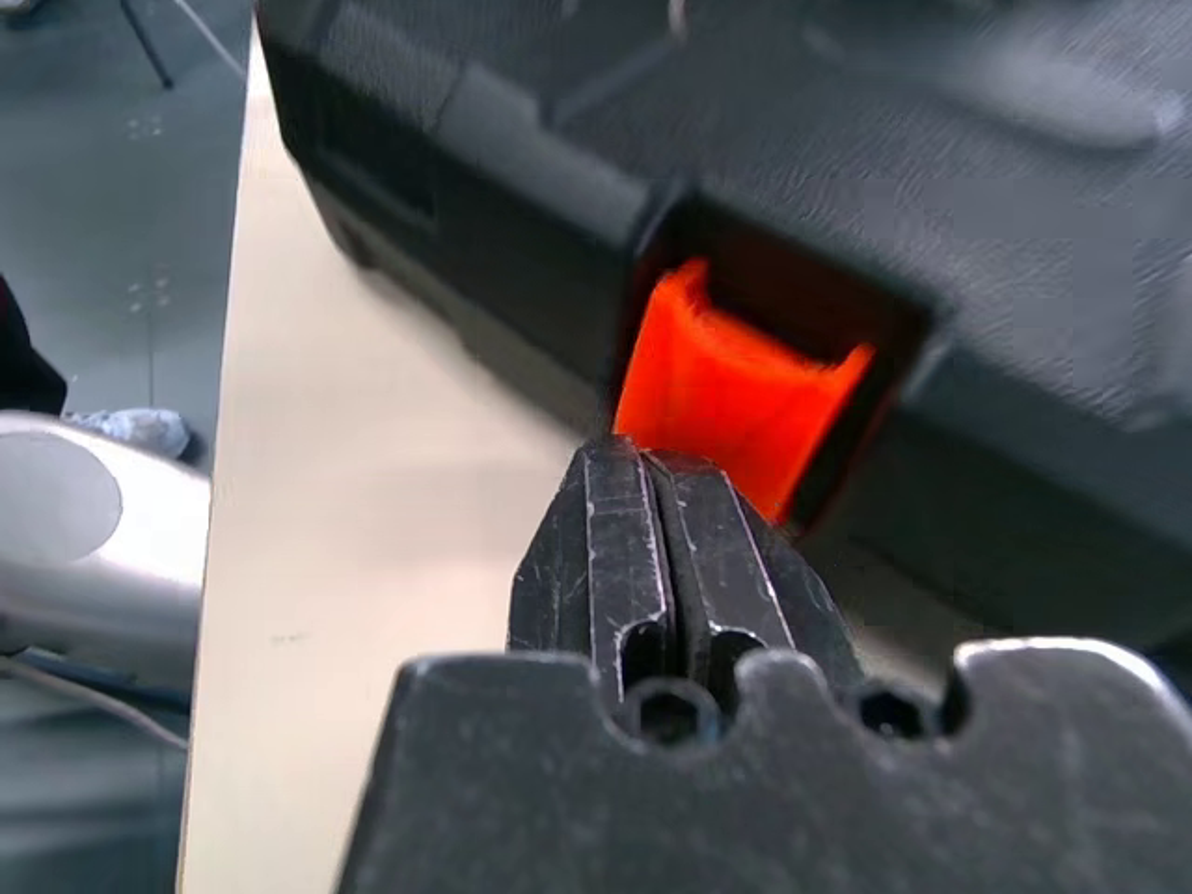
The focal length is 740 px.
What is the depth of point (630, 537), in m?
0.071
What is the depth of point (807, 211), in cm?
10.1
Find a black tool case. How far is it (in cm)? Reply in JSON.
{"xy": [941, 185], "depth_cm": 10.3}
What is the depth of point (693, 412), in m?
0.106
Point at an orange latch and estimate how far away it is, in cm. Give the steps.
Pixel: (717, 392)
Endpoints: (640, 334), (824, 436)
Size in the image = sqrt((824 - 640)^2 + (436 - 334)^2) = 210 px
Real size ≈ 3.1 cm
Distance from the camera = focal length * real size / size in the image = 740 * 3.1 / 210 = 10.9 cm
